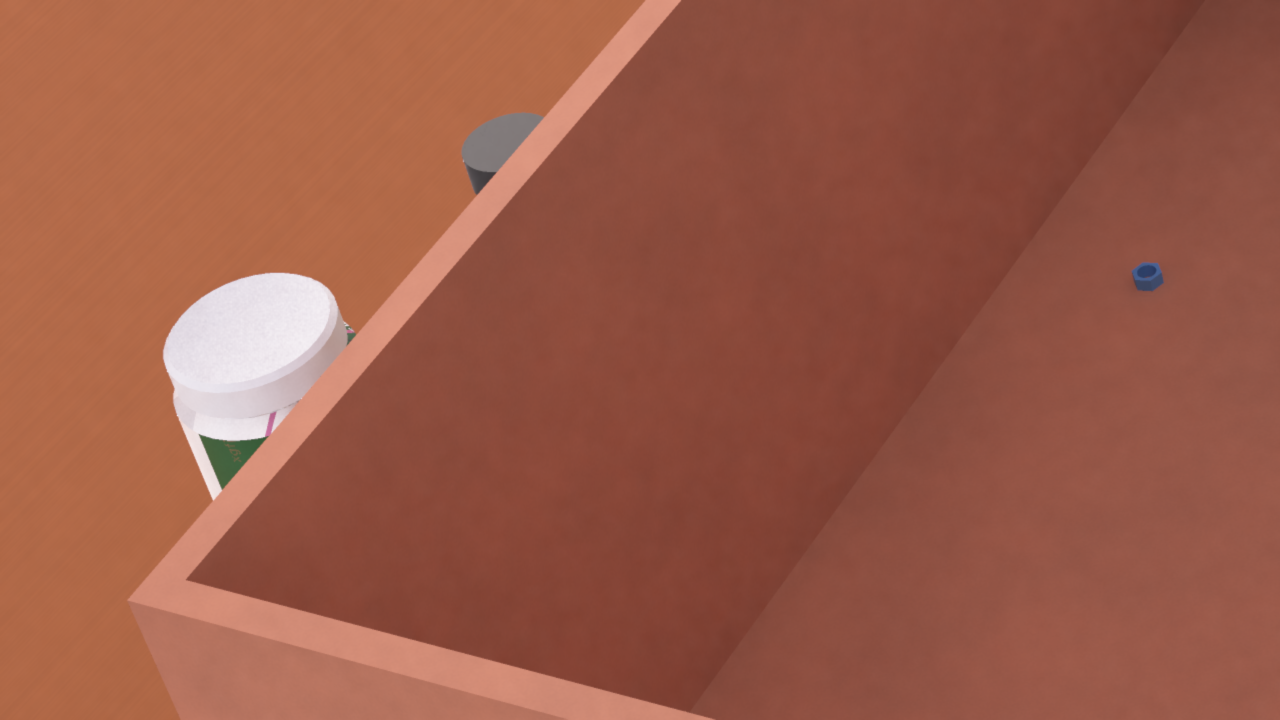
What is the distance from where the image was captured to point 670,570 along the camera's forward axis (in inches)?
49.66

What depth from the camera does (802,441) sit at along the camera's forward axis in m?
1.317

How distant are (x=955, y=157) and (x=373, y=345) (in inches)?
12.73

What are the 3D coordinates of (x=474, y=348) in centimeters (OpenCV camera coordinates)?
(-4.8, -0.3, 114.9)

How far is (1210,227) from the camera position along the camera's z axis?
1410 mm

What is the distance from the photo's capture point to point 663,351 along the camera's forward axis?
1235 mm

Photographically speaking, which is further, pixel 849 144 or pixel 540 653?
pixel 849 144

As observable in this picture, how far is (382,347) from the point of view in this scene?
1.112 meters

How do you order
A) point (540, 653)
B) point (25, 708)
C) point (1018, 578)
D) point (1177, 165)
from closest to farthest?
point (540, 653) → point (1018, 578) → point (1177, 165) → point (25, 708)

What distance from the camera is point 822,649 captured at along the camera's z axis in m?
1.294

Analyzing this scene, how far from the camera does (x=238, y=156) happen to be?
6.041ft

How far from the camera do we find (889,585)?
1.309 meters

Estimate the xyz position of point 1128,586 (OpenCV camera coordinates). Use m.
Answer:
(0.158, 0.073, 1.281)

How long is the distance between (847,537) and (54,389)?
1.820 feet

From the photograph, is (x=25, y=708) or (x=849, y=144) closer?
(x=849, y=144)

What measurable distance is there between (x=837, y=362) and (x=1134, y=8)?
0.224 m

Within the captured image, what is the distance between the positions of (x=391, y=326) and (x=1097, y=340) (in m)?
0.346

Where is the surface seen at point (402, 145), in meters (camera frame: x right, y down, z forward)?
(-0.116, -0.105, 1.937)

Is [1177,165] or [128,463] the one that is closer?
[1177,165]

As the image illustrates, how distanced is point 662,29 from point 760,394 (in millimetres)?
145

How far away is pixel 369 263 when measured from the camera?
193.6 centimetres

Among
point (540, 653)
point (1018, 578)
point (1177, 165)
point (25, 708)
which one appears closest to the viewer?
point (540, 653)

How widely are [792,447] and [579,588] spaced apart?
0.124 m
